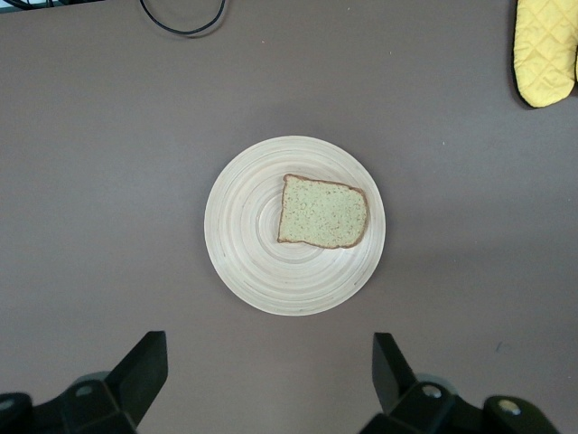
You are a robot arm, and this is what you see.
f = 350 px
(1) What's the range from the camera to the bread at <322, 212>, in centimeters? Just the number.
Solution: 58.3
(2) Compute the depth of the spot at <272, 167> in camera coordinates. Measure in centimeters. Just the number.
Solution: 59.4
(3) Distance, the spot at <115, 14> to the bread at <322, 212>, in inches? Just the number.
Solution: 19.6
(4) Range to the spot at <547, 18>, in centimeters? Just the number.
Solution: 57.3
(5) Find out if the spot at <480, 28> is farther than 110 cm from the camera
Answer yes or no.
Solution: no
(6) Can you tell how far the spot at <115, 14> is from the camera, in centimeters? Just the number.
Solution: 60.3
